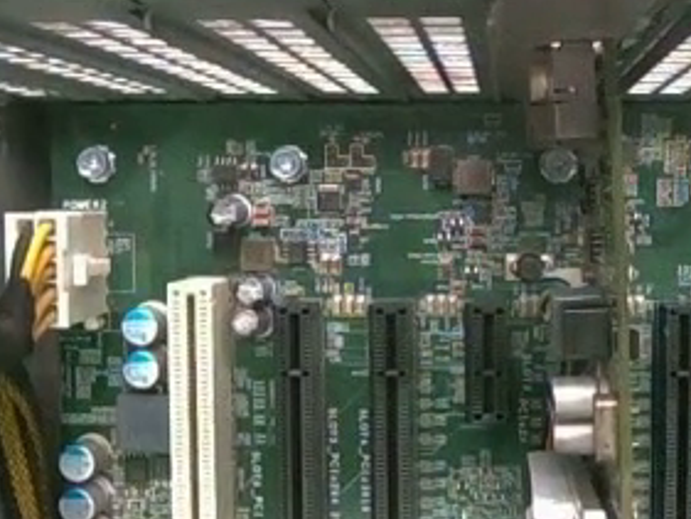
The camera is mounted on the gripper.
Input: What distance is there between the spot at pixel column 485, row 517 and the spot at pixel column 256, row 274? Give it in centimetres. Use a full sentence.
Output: The Euclidean distance from the spot at pixel column 485, row 517 to the spot at pixel column 256, row 274 measures 7.4 cm.
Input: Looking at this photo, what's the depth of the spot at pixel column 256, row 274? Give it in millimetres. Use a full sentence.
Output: The depth of the spot at pixel column 256, row 274 is 219 mm.
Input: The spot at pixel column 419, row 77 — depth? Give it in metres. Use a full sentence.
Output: The spot at pixel column 419, row 77 has a depth from the camera of 0.173 m.
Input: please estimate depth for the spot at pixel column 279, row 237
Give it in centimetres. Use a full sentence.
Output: The spot at pixel column 279, row 237 appears at a camera distance of 21.8 cm.
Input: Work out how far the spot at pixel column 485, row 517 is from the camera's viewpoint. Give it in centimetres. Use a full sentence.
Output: The spot at pixel column 485, row 517 appears at a camera distance of 21.4 cm.
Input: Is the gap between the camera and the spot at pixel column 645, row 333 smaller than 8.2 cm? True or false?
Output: false
